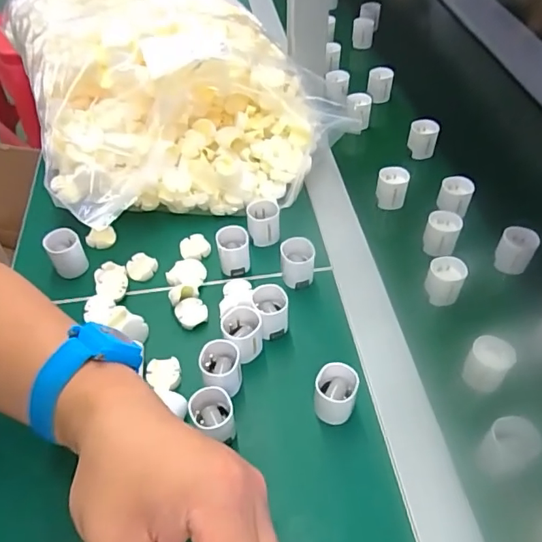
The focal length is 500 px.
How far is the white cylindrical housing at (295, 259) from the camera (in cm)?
44.5
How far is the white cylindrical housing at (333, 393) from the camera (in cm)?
36.1
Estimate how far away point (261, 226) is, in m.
0.462
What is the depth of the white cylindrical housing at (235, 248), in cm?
45.1
